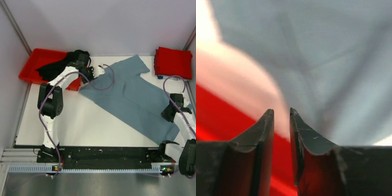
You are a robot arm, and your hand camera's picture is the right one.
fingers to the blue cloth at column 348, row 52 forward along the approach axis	6 cm
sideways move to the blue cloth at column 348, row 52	right by 7 cm
